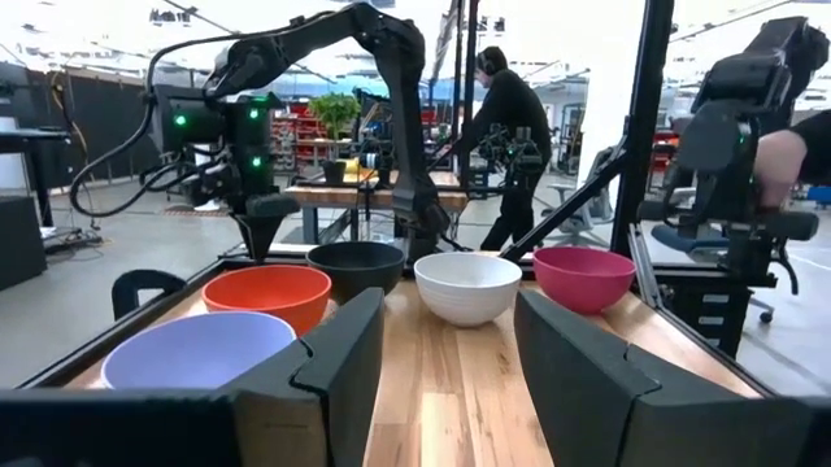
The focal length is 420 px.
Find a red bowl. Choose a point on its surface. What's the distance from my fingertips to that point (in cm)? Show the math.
Where the fingertips would meet: at (457, 310), depth ~ 11.0 cm
Red bowl: at (575, 276), depth ~ 59.7 cm
Ahead = object depth - fingertip depth = 59.7 - 11.0 = 48.7 cm
Right of the fingertips ~ 21.3 cm
Down from the fingertips ~ 3.8 cm
Distance = sqrt(ahead**2 + right**2 + down**2) = sqrt(48.7**2 + 21.3**2 + 3.8**2) = 53.3 cm
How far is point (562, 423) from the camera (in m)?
0.081
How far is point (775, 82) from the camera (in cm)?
47.3
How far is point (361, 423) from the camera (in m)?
0.084
